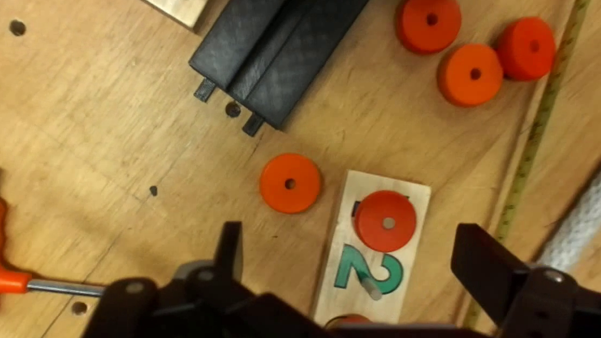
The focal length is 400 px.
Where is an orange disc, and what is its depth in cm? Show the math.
Location: (291, 178)
Edges: (260, 183), (321, 183)
Apparent size = 321 - 260 = 61 px
Actual size ≈ 3.7 cm
Distance = focal length * actual size / apparent size = 400 * 3.7 / 61 = 24.3 cm
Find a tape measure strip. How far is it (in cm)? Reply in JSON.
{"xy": [569, 36], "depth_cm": 23.1}
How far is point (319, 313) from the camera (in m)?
0.248
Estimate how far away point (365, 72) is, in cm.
24.2
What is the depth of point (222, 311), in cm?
9.8
